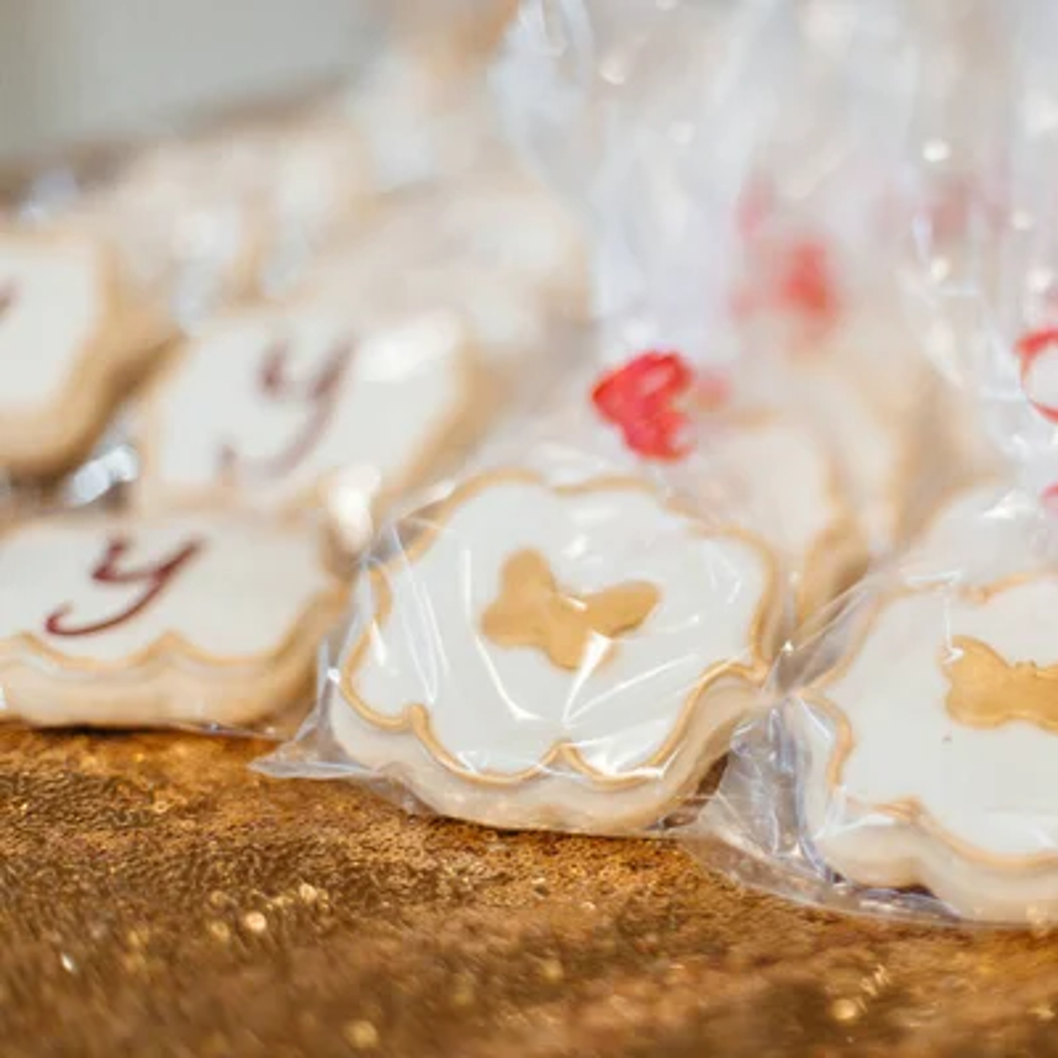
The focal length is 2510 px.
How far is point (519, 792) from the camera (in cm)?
40.7
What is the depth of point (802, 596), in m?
0.444
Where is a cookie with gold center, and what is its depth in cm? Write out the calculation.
Pixel: (556, 651)
Endpoints: (329, 704), (784, 604)
Apparent size = sqrt((784 - 329)^2 + (704 - 604)^2) = 466 px
Actual size: about 7.8 cm
Distance from the camera = focal length * actual size / apparent size = 2510 * 7.8 / 466 = 42.0 cm
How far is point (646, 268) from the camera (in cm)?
50.1
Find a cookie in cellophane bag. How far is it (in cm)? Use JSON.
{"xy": [998, 733], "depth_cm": 39.6}
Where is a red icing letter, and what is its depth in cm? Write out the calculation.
Pixel: (125, 577)
Endpoints: (46, 630), (199, 540)
Apparent size = sqrt((199 - 46)^2 + (630 - 540)^2) = 178 px
Actual size: about 3.2 cm
Distance from the camera = focal length * actual size / apparent size = 2510 * 3.2 / 178 = 45.1 cm
